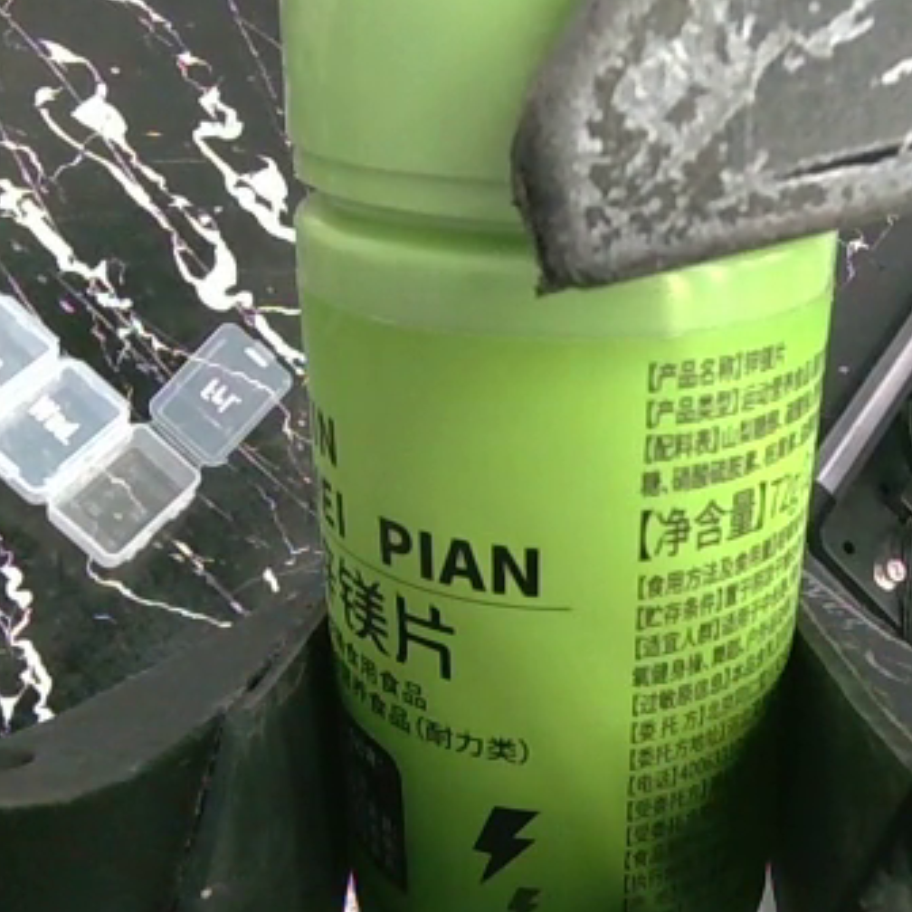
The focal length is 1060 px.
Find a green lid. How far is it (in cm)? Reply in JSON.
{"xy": [416, 44], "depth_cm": 7.2}
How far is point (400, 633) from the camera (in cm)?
9.4
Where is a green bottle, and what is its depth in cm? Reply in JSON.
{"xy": [565, 484], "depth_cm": 8.4}
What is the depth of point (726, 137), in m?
0.059
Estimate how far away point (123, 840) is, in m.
0.064
